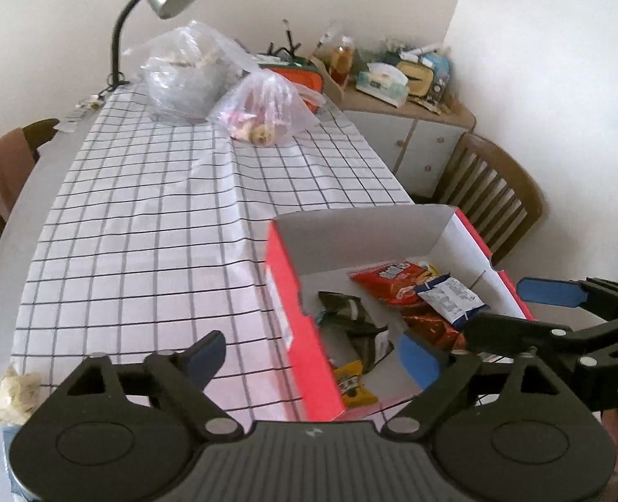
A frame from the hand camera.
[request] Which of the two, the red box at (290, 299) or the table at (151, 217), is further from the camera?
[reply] the table
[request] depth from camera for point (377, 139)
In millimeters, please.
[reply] 936 mm
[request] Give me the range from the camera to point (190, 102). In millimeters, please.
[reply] 596 mm
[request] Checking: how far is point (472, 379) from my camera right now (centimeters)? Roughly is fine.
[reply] 8 cm
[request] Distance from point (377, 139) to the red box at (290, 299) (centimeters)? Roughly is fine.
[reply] 80 cm
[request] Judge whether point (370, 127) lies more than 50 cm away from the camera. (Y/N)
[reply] Y
